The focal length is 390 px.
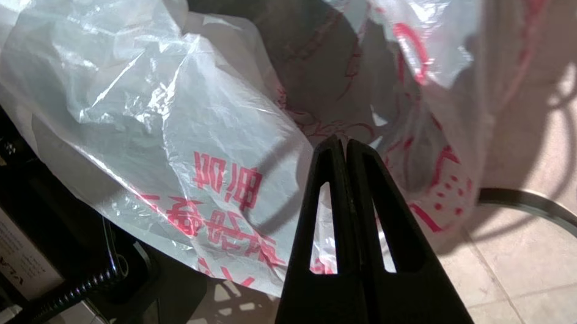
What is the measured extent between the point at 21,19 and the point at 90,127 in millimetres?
60

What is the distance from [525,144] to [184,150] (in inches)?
13.56

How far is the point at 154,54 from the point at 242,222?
8.9 cm

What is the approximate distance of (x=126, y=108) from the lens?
196 mm

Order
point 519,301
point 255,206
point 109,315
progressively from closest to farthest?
point 255,206
point 109,315
point 519,301

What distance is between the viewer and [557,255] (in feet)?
1.376

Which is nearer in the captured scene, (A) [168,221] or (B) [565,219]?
(A) [168,221]

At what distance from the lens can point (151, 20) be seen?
0.626ft

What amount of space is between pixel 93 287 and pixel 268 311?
15.92 inches

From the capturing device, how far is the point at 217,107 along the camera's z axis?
0.590 ft

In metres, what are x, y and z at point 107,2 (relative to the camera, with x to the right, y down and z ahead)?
(-0.086, -0.077, 0.195)

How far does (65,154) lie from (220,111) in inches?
4.03

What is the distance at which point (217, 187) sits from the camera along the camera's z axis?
0.188m

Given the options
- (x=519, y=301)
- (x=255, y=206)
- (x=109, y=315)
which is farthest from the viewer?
(x=519, y=301)

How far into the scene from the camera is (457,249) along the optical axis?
472mm

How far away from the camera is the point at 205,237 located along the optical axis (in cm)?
20.3

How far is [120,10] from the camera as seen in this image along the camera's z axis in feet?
0.638

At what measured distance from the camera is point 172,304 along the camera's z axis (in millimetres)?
481

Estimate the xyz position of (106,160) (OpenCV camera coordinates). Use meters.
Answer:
(-0.092, -0.001, 0.205)

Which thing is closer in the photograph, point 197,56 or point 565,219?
point 197,56

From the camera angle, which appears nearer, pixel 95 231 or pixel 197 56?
pixel 197 56

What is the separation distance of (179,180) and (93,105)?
56 millimetres

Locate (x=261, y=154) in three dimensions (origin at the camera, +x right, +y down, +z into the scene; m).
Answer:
(-0.012, -0.004, 0.174)
